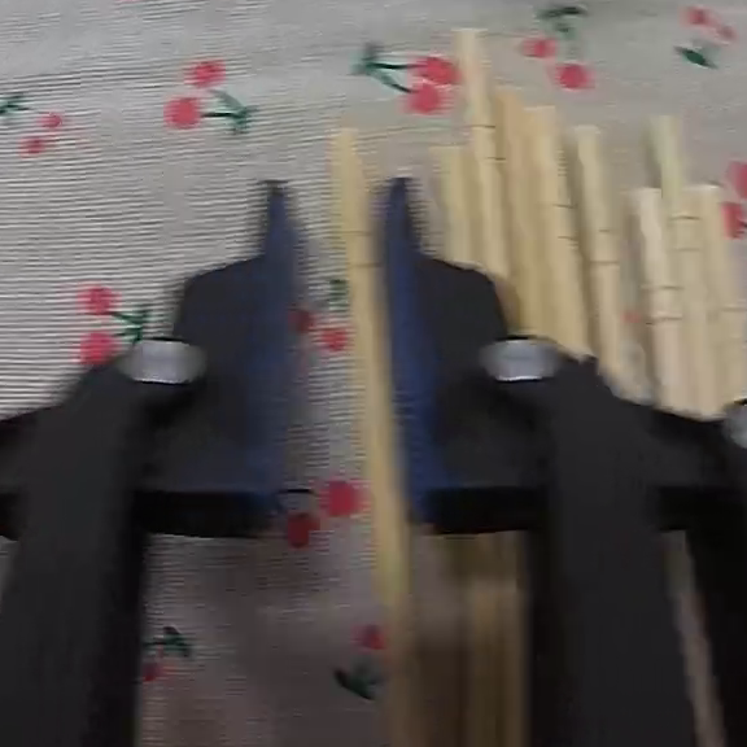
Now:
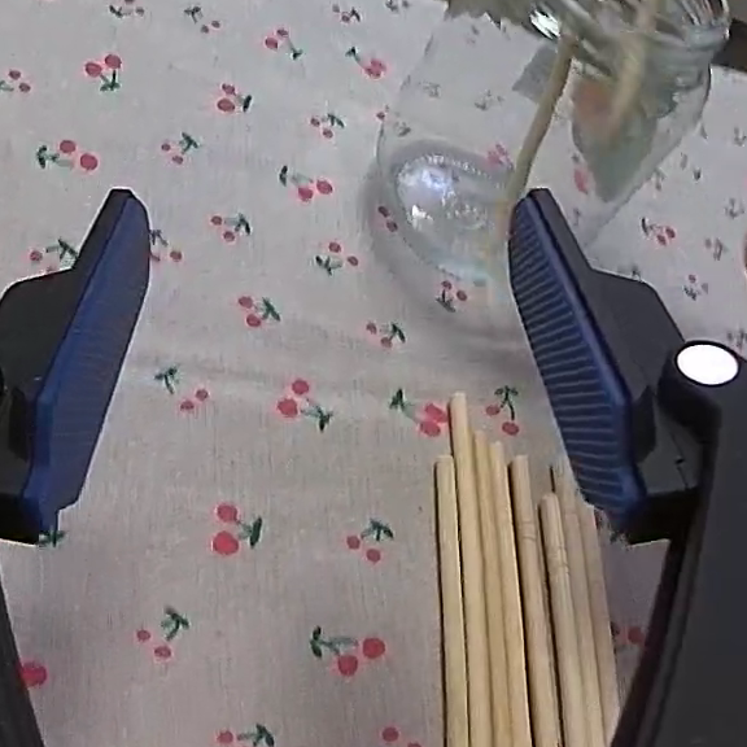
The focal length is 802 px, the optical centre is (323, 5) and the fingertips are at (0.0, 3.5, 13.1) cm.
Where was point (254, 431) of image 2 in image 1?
[133, 160]
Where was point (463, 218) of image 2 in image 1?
out of view
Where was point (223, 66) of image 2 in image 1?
out of view
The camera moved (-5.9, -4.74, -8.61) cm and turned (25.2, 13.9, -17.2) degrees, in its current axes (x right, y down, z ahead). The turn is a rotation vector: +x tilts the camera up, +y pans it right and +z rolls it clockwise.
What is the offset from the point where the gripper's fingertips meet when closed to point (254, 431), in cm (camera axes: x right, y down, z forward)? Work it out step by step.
Match in image 1: (133, 160)
Lens distortion: large, but it mostly cancels out here
Without the rotation = (133, 160) rotated by (-25.2, -13.9, 17.2) degrees = (-272, 504)
Parallax in x = -272 − 254 = -526 px
Pixels from centre = -272 − 323 = -595 px
Depth = (focal length × move right − pixels from centre × move ahead) ÷ parallax = (802 × (-5.9) − (-595) × (-8.61)) ÷ (-526) = (-4731.8 − 5122.95) ÷ (-526) = -9854.75 ÷ (-526) = 18.7 cm
Right of the camera ≈ -1.8 cm
Down from the camera ≈ 11.1 cm
From the fingertips = (right, down, depth) − fingertips = (-1.8, 11.1, 18.7) − (0.0, 3.5, 13.1) = (-1.8, 7.6, 5.6) cm
If I closed now, would that point be between the fingertips? no
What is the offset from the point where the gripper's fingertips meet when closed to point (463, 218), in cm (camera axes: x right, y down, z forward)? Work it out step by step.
Match in image 1: out of view, so can't triangulate
Depth ≈ 24.3 cm
Right of the camera ≈ 4.4 cm
Down from the camera ≈ 6.7 cm
From the fingertips = (right, down, depth) − fingertips = (4.4, 6.7, 24.3) − (0.0, 3.5, 13.1) = (4.4, 3.2, 11.2) cm
If I closed now, would that point be between the fingertips? no
